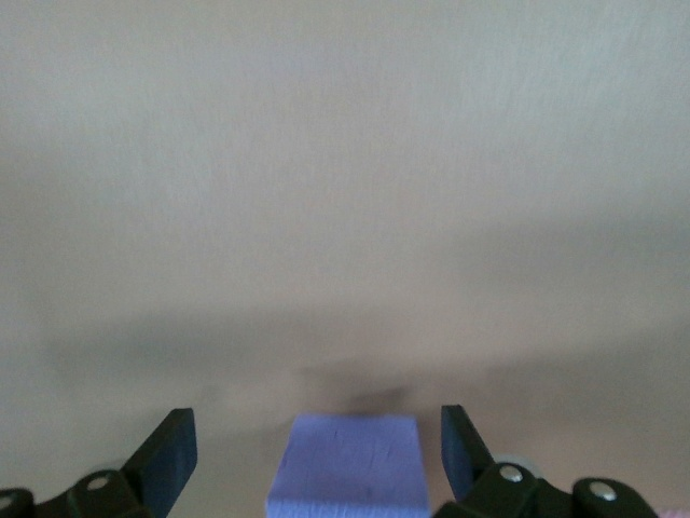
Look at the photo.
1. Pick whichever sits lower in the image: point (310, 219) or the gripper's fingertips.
The gripper's fingertips
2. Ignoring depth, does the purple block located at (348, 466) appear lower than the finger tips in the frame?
Yes
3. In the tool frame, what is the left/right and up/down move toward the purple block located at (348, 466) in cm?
Right: 1.1 centimeters / down: 1.9 centimeters
